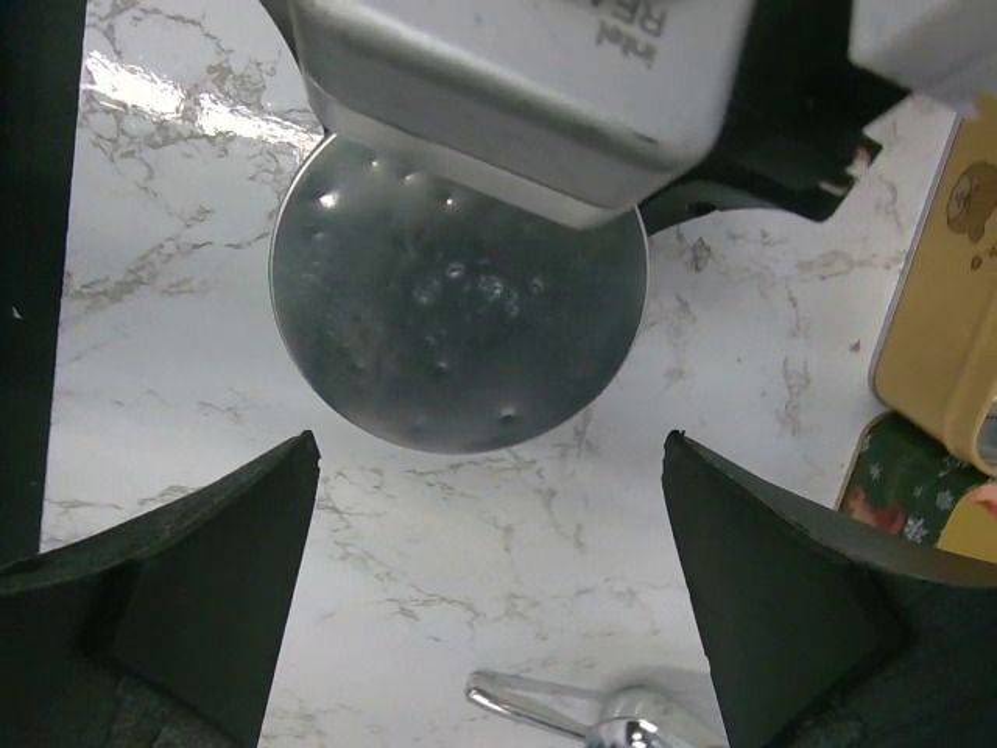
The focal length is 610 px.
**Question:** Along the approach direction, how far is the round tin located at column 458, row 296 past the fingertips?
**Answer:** About 1.9 cm along the axis.

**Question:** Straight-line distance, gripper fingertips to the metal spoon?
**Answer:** 23.1 cm.

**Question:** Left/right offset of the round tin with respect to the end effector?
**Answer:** Maybe 0.6 cm left.

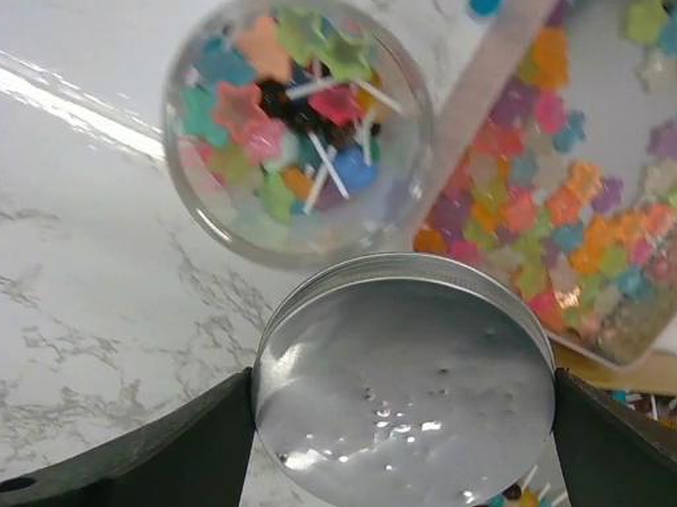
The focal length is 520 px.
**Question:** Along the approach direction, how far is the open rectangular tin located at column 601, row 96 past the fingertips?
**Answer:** About 18.9 cm along the axis.

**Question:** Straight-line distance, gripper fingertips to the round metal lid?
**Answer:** 1.6 cm.

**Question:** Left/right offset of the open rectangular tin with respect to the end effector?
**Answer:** Maybe 10.6 cm right.

